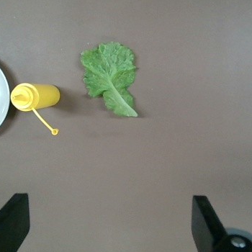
Does the lettuce at 109,76 stretch wider than 2.1 inches? Return JSON.
Answer:
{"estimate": true}
Find the depth of the lettuce at 109,76. (in inches) Return JSON.
Answer:
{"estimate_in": 22.8}
